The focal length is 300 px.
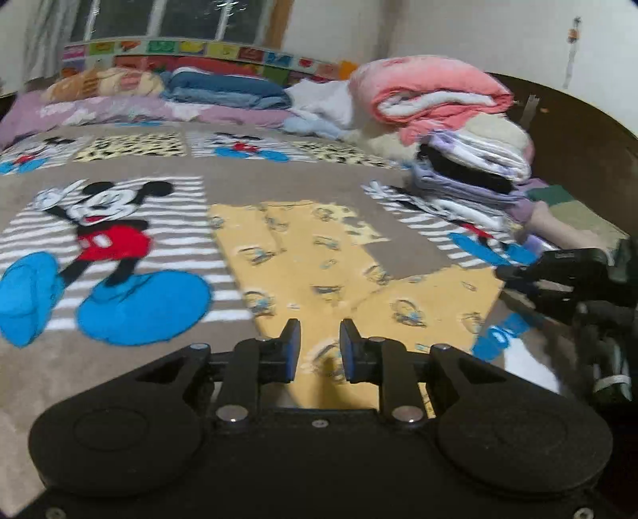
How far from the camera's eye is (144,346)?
14.9cm

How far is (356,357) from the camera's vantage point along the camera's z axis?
99 mm

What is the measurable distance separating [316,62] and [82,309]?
61.98 inches

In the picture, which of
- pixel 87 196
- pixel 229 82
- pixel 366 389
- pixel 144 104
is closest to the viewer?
pixel 366 389

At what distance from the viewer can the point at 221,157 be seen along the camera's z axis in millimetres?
443

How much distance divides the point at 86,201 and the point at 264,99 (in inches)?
36.63

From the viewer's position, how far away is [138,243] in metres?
0.232

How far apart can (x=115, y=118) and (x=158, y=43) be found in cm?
63.3

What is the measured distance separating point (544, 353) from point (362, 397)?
155mm

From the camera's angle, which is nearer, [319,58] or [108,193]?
[108,193]

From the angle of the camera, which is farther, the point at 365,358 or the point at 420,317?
the point at 420,317

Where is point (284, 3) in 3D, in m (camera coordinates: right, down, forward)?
(-0.212, -1.469, 1.239)

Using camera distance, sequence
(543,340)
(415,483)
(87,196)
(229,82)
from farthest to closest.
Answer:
1. (229,82)
2. (87,196)
3. (543,340)
4. (415,483)

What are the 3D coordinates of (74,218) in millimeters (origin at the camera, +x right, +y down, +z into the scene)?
(-292, -46, 260)

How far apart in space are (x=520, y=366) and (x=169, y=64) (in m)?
1.736

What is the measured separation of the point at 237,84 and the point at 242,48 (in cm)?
46.8

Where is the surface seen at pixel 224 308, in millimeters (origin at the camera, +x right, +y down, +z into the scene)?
(-63, 33, 185)

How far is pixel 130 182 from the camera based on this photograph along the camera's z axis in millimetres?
349

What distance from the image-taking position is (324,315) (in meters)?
0.189

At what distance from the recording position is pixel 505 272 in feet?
0.814

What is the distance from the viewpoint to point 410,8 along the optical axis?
4.148ft

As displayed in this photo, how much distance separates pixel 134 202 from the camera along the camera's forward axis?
0.297 meters

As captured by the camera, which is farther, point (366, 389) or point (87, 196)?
point (87, 196)
